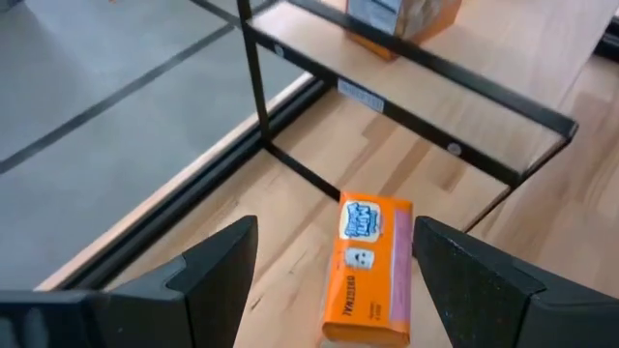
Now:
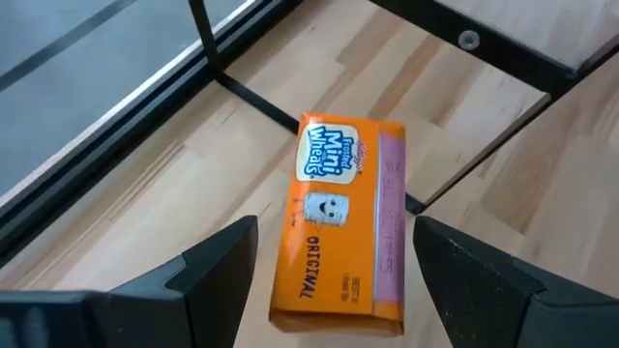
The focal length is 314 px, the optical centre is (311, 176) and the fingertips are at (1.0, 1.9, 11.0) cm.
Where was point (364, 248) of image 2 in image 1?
[384, 285]
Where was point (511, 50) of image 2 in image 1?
[482, 157]
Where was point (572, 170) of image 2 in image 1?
[565, 232]
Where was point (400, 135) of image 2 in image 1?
[409, 210]
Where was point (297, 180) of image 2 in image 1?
[340, 238]
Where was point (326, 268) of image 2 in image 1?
[359, 296]
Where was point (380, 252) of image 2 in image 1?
[394, 288]
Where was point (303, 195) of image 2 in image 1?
[344, 249]
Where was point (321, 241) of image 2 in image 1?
[356, 279]
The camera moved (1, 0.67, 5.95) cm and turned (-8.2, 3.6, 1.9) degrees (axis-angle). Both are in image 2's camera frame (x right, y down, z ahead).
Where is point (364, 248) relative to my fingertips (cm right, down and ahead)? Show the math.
Same point in image 1: (384, 285)
Lens distortion: small
With the camera's turn undone = (384, 285) rotated by (8.2, -3.6, -1.9) degrees = (364, 234)
Disparity in y = 234 − 248 = -14 px
Pixels from centre = 234 − 176 = 58 px
Depth = (focal length × move down − pixels from centre × move ahead) ÷ disparity = (314 × 0.67 − 58 × 5.95) ÷ (-14) = (210.38 − 345.1) ÷ (-14) = -134.72 ÷ (-14) = 9.6 cm
Right of the camera = (x − centre x) × depth ÷ focal length = (364 − 311) × 9.6 ÷ 314 = 1.6 cm
Down from the camera = (y − centre y) × depth ÷ focal length = (248 − 176) × 9.6 ÷ 314 = 2.2 cm
From the fingertips = (right, down, depth) − fingertips = (1.6, 2.2, 9.6) − (1.0, 1.9, 11.0) = (0.6, 0.3, -1.4) cm
Would the fingertips close on that exact spot? yes
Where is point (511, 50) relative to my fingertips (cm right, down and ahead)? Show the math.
Same point in image 1: (482, 157)
Lens distortion: small
With the camera's turn undone = (482, 157) rotated by (8.2, -3.6, -1.9) degrees = (459, 107)
Disparity in y = 107 − 50 = 57 px
Pixels from centre = 107 − 176 = -69 px
Depth = (focal length × move down − pixels from centre × move ahead) ÷ disparity = (314 × 0.67 − (-69) × 5.95) ÷ 57 = (210.38 − (-410.55)) ÷ 57 = 620.93 ÷ 57 = 10.9 cm
Right of the camera = (x − centre x) × depth ÷ focal length = (511 − 311) × 10.9 ÷ 314 = 6.9 cm
Down from the camera = (y − centre y) × depth ÷ focal length = (50 − 176) × 10.9 ÷ 314 = -4.4 cm
From the fingertips = (right, down, depth) − fingertips = (6.9, -4.4, 10.9) − (1.0, 1.9, 11.0) = (5.9, -6.3, -0.1) cm
Would the fingertips close on that exact spot? no
